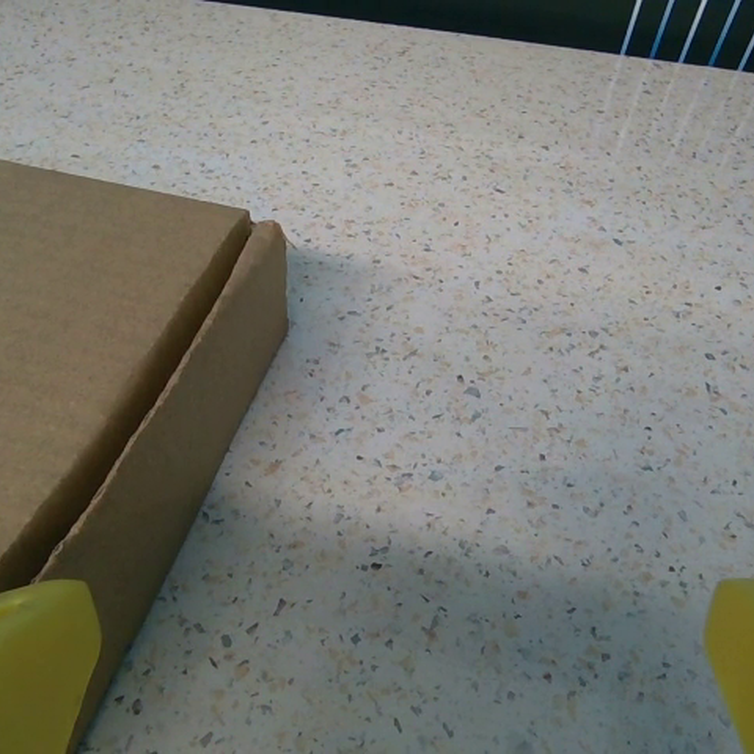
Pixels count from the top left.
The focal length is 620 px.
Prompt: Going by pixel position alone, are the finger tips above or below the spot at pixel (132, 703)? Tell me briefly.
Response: The finger tips appear above the spot at pixel (132, 703) in the photo.

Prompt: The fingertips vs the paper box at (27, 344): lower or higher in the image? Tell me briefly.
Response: In the image, the fingertips appear lower than the paper box at (27, 344).

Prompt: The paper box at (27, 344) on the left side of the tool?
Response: yep

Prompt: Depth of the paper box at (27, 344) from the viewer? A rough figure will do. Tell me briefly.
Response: I'd say 144mm.

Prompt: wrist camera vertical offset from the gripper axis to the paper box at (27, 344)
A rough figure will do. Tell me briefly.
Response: Offset is 17mm up.

